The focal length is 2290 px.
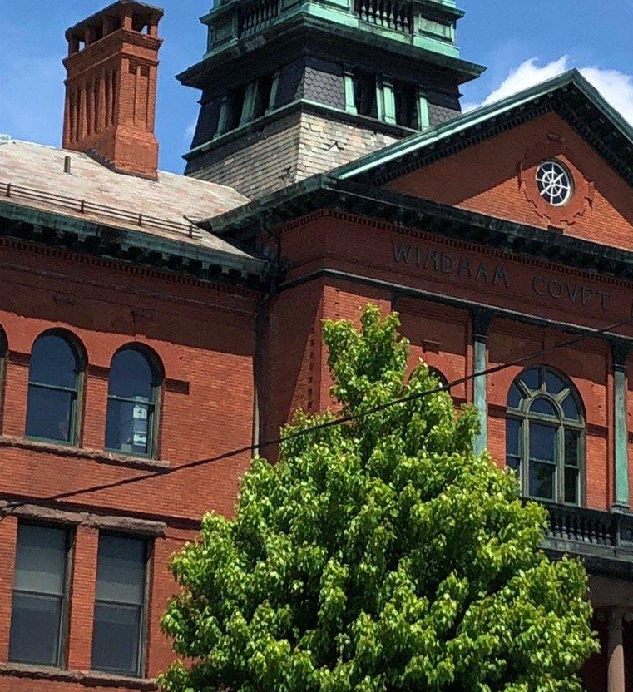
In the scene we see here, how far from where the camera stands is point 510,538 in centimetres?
3202

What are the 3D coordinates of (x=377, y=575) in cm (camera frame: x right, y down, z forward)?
(81, 307, 3063)

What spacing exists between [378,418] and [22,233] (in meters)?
9.38

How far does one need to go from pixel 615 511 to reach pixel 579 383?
257 centimetres

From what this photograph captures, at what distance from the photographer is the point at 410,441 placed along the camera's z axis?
32496mm

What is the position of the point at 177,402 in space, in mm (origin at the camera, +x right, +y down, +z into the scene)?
(-2480, 1016, 40897)

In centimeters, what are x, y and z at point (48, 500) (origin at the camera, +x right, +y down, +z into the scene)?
(-454, 261, 3886)

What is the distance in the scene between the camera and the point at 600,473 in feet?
143

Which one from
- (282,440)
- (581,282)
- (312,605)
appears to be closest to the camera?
(312,605)

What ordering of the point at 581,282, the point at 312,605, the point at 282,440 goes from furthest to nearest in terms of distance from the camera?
the point at 581,282 > the point at 282,440 > the point at 312,605

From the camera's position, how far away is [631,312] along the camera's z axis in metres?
44.5

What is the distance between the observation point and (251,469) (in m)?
33.3

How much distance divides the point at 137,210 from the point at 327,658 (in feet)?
46.3

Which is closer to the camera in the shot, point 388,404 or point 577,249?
point 388,404

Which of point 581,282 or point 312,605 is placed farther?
point 581,282

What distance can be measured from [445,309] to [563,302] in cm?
288

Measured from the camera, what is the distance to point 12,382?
128 ft

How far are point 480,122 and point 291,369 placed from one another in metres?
6.04

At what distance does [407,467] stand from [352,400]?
5.65ft

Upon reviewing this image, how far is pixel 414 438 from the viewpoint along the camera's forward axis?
32527mm

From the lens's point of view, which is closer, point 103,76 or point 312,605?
point 312,605

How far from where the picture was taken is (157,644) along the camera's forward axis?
39.7 m

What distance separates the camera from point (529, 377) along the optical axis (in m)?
43.0
